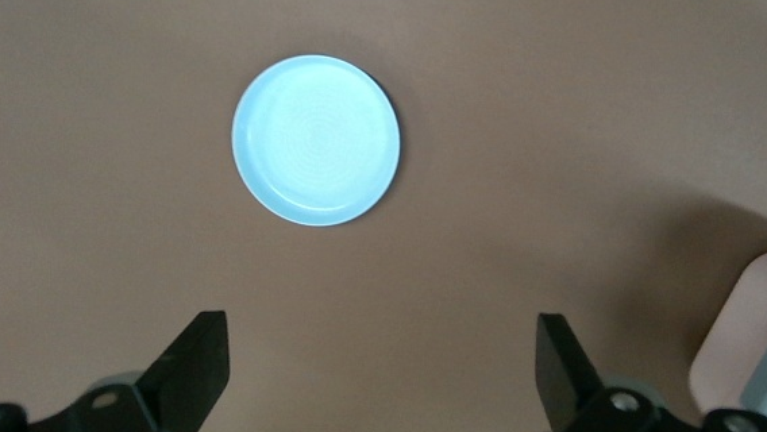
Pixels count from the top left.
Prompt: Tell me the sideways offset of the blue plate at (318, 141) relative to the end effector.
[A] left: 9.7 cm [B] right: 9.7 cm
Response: A

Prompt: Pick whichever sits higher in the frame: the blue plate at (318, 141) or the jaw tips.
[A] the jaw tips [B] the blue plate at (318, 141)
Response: B

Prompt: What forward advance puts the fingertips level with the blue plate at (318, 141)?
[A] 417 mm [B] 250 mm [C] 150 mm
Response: A

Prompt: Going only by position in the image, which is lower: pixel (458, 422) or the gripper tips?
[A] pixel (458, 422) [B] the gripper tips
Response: A

